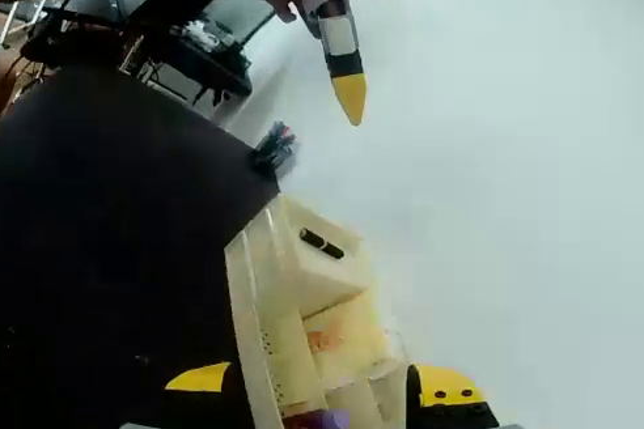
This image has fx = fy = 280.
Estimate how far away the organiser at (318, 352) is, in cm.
39.7
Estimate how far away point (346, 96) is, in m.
0.21
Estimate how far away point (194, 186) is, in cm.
48.6
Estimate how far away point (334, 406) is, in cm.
35.2
